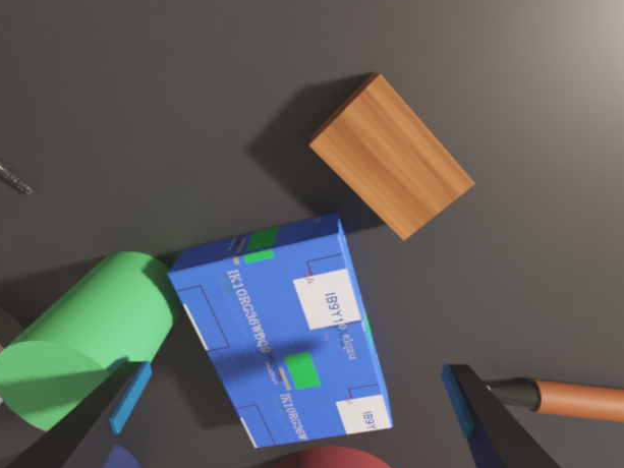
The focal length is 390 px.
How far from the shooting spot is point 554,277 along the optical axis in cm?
18.1

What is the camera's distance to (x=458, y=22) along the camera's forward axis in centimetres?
13.9

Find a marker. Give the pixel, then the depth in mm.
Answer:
(571, 400), 194 mm

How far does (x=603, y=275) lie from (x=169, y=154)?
203mm

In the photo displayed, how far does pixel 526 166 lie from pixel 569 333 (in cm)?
9.4

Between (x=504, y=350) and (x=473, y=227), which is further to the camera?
(x=504, y=350)

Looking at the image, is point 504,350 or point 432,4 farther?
point 504,350

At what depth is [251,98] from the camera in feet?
0.503

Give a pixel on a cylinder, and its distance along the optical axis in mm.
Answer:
(88, 337), 135 mm

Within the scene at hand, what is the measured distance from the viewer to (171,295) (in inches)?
7.16

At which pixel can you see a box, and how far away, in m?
(286, 331), 0.172 m

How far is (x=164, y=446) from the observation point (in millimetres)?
245

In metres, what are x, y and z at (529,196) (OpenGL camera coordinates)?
(0.093, 0.016, -0.165)

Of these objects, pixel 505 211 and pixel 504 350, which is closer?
pixel 505 211

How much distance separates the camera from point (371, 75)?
0.147 meters

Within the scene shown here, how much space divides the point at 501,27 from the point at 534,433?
0.715ft

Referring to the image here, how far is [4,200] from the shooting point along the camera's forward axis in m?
0.177

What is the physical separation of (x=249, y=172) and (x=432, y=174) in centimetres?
7.5

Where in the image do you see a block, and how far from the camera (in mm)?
(390,157), 142 mm

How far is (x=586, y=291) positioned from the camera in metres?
0.184

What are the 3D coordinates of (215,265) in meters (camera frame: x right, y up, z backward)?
(-0.040, -0.013, -0.159)
